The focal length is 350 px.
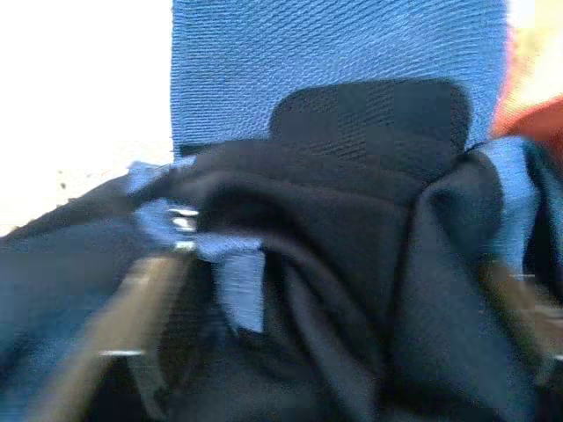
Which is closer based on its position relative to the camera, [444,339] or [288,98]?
[444,339]

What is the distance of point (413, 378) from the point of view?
72mm

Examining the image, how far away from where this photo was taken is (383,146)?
0.087 metres

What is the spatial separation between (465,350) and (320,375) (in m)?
0.031

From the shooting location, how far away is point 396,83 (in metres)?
0.089

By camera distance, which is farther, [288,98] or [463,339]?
[288,98]

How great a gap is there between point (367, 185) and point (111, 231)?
71 mm

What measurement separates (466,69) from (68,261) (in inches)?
4.66

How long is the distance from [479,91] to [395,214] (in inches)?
1.62

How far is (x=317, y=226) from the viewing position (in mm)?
83

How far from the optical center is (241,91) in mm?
97

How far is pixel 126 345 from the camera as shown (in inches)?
2.50

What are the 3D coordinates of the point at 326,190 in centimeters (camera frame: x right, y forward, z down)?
(1.2, 8.4, -0.6)

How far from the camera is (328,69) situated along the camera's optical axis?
9.3cm

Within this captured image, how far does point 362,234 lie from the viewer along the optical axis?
82mm

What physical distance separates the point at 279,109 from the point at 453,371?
0.247ft

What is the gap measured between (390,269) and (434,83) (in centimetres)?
4.9

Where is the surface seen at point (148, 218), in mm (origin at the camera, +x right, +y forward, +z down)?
(-37, 97, 1)

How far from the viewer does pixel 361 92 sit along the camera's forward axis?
90 millimetres

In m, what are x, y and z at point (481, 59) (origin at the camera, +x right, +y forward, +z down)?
(0.053, 0.088, -0.040)
